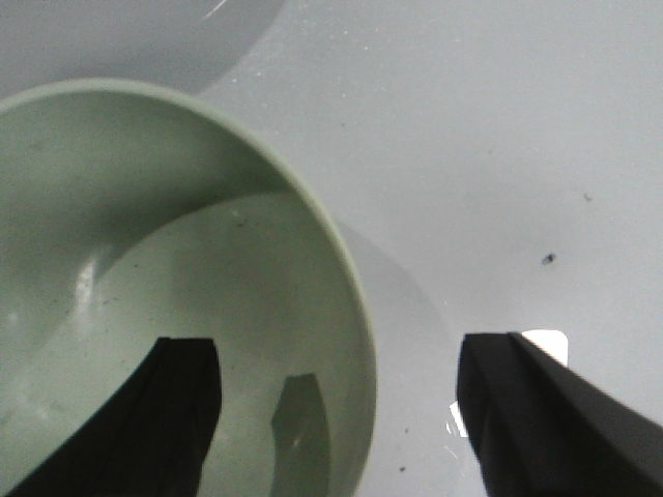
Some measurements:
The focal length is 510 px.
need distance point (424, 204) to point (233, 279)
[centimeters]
Approximately 7.0cm.
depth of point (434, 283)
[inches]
Approximately 6.8in.
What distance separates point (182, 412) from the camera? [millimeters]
Approximately 88mm.
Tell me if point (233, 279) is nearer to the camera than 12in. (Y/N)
Y.
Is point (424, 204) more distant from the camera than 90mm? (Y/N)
Y.
